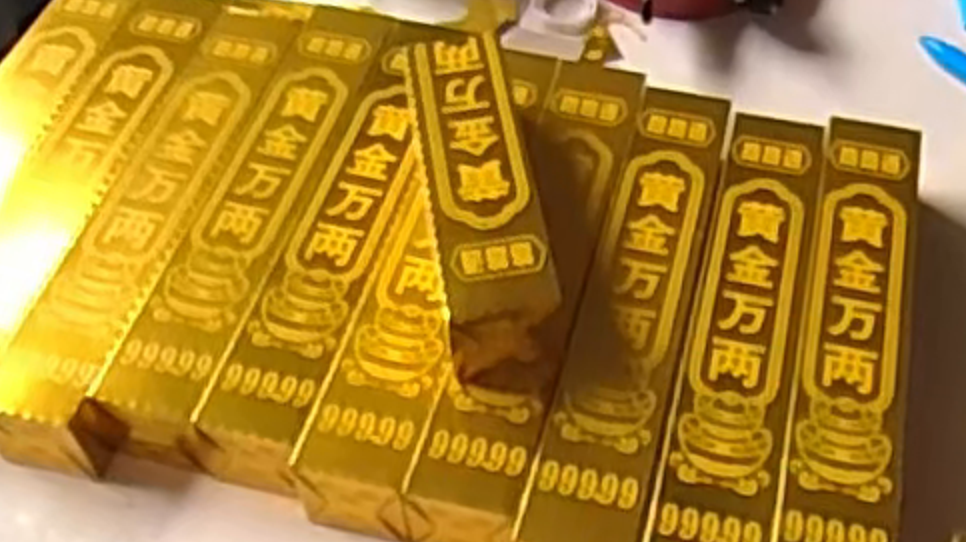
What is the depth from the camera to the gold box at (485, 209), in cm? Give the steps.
Opposite edges: (461, 33), (516, 388)
True span across the view ≈ 14.8 cm
Span in the image = √((516 - 461)² + (388 - 33)²) = 359 px
Focal length ≈ 1260 px
Depth = focal length · true span / span in the image = 1260 · 14.8 / 359 = 51.9 cm
